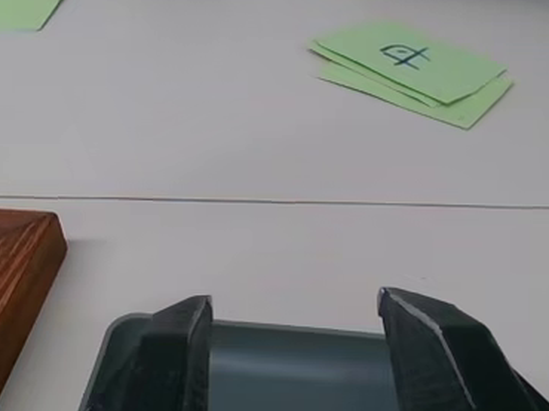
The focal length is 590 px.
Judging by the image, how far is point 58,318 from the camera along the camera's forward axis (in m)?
0.158

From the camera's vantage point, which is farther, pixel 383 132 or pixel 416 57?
pixel 416 57

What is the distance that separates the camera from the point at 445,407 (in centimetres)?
6.9

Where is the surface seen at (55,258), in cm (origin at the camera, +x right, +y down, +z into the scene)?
(-6.5, 1.6, 17.0)

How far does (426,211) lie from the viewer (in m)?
0.207

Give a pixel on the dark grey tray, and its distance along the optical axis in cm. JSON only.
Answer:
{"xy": [278, 383], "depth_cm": 14.3}

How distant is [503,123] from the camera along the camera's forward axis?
25.6 centimetres

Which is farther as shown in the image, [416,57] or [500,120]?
[416,57]

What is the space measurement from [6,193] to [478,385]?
18.0 centimetres

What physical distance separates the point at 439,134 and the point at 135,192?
127 millimetres

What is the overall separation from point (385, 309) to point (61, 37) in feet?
0.886

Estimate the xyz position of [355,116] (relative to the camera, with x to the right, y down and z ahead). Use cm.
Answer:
(3.5, -3.8, 25.7)

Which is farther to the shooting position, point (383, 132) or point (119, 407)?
point (383, 132)

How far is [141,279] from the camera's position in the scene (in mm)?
172

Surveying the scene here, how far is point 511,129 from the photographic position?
252 millimetres

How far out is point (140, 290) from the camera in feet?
0.551

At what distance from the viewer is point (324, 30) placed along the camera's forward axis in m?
0.326

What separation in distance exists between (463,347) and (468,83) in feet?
0.758
